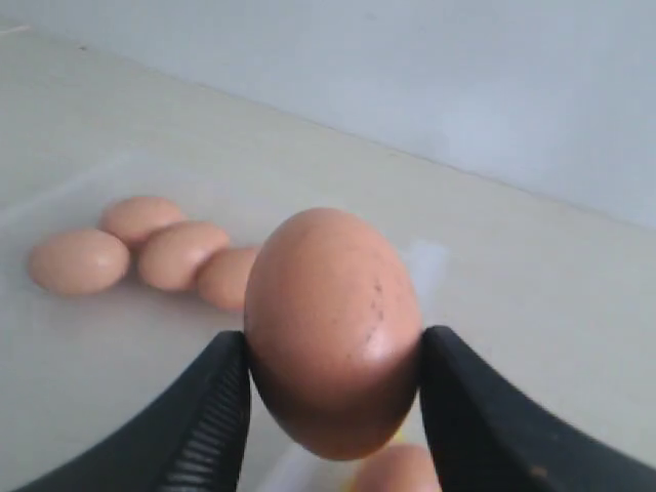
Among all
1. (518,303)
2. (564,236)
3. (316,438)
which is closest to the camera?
(316,438)

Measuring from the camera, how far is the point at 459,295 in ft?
1.168

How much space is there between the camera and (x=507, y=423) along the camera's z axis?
7.6 cm

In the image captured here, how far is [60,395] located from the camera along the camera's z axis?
0.888 ft

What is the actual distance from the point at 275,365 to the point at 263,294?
0.015 metres

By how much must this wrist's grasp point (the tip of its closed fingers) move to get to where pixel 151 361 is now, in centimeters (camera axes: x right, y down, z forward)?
(-10.2, 4.4, 17.1)

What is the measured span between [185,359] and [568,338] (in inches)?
9.57

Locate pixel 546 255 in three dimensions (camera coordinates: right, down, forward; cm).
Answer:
(17.3, 2.3, 40.0)

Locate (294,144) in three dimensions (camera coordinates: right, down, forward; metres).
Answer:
(-0.032, -0.084, 0.512)

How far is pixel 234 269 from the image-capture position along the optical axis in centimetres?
29.3

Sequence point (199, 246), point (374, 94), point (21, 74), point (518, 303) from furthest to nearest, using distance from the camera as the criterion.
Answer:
point (21, 74) → point (374, 94) → point (518, 303) → point (199, 246)

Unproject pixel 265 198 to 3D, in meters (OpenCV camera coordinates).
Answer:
(-0.052, -0.024, 0.433)

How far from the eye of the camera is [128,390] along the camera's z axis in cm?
27.6

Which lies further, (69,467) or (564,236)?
(564,236)

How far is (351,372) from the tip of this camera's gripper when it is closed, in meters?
0.024

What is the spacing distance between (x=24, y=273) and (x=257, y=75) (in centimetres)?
31.6

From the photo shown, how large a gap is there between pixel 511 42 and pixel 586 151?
0.111 meters

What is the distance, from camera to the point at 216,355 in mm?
102

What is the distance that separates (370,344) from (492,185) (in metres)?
0.413

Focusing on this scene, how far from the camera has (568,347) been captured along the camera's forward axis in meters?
0.326

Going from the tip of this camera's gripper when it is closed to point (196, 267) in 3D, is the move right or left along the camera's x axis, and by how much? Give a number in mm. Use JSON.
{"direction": "left", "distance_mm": 80}

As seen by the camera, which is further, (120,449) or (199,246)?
(199,246)

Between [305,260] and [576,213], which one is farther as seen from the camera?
[576,213]

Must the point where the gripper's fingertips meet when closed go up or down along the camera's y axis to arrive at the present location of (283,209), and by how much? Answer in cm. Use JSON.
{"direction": "up", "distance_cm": 4.8}

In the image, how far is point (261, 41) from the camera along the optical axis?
52.3 centimetres

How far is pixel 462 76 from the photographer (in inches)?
17.32

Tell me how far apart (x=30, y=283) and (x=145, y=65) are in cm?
38.4
